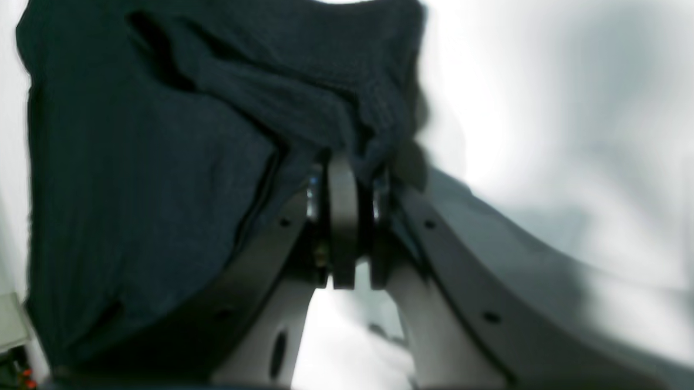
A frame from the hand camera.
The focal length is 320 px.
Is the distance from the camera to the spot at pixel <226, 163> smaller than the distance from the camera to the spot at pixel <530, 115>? No.
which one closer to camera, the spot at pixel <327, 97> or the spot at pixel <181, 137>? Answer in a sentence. Of the spot at pixel <327, 97> and the spot at pixel <181, 137>, the one in front from the camera's view is the spot at pixel <327, 97>.
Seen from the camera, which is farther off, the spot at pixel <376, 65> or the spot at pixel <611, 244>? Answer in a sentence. Of the two, the spot at pixel <376, 65> and the spot at pixel <611, 244>, the farther is the spot at pixel <376, 65>.
